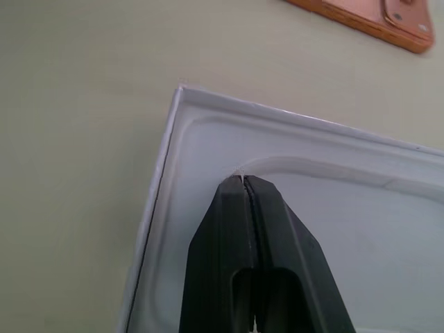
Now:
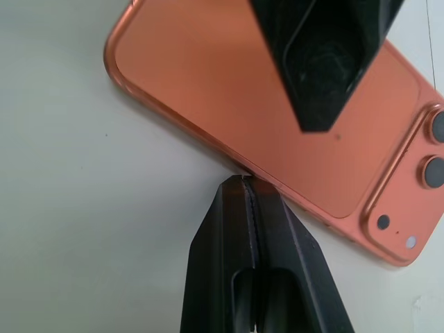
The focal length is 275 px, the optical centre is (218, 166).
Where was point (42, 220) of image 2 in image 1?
[187, 21]
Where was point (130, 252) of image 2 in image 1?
[233, 35]
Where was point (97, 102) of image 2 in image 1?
out of view
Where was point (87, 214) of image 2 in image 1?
[207, 19]
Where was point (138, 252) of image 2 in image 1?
[237, 35]
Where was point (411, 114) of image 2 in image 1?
out of view
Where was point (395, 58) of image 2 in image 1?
out of view
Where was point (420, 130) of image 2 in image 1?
out of view
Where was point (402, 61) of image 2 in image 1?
out of view
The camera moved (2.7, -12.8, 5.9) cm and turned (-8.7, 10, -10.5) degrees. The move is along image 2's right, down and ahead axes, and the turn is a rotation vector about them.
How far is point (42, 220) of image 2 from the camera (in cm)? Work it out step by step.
In image 1: (187, 21)
Lens distortion: small
Corrected for the turn = (187, 21) rotated by (8.7, -10, 10.5) degrees = (166, -51)
Shift in y = -51 - 220 = -271 px
Pixels from centre = -51 - 166 = -217 px
Depth = (focal length * move down - pixels from centre * move ahead) / shift = (275 * (-12.8) - (-217) * 5.9) / (-271) = (-3520 - (-1280.3)) / (-271) = -2239.7 / (-271) = 8.3 cm
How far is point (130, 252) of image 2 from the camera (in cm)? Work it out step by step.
In image 1: (233, 35)
Lens distortion: small
Corrected for the turn = (233, 35) rotated by (8.7, -10, 10.5) degrees = (214, -19)
Shift in y = -19 - 252 = -271 px
Pixels from centre = -19 - 166 = -185 px
Depth = (focal length * move down - pixels from centre * move ahead) / shift = (275 * (-12.8) - (-185) * 5.9) / (-271) = (-3520 - (-1091.5)) / (-271) = -2428.5 / (-271) = 9.0 cm
